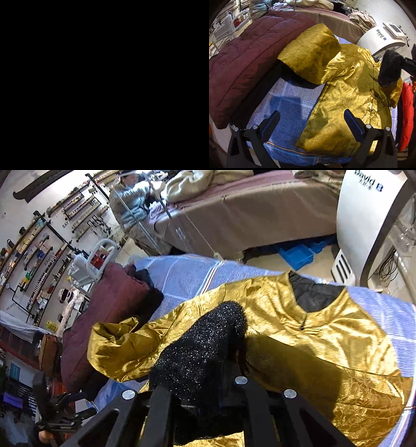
The extra depth of the blue patterned bedsheet at [289, 103] over the surface at [328, 130] is 3 centimetres.
Relative to the camera, the gold brocade jacket at [348, 93] sits at a depth of 26 centimetres.
The distance from the camera to the surface at [344, 151] is 18 centimetres.
Relative to the camera, the surface at [312, 35] sits at a depth of 13 centimetres.
Between the surface at [350, 103] and the surface at [329, 39], the greater distance from the camera belongs to the surface at [350, 103].
The distance from the camera to the surface at [279, 41] is 17 centimetres.
The distance from the camera to the surface at [353, 128] is 8 centimetres.
